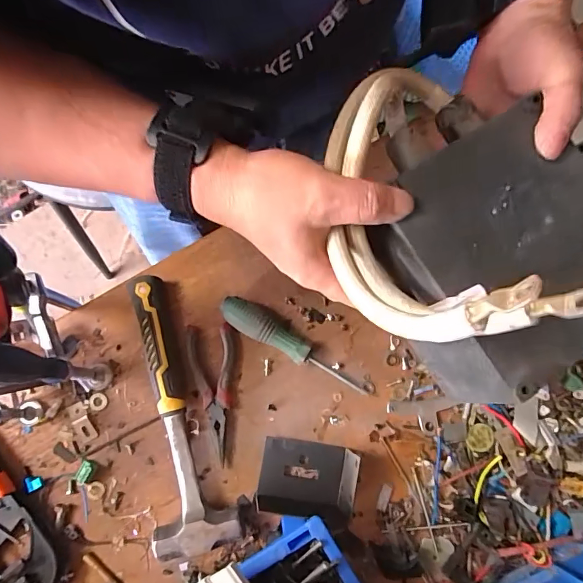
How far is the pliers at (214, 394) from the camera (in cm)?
47.1
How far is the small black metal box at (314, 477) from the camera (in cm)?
45.1
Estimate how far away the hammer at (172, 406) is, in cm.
46.3
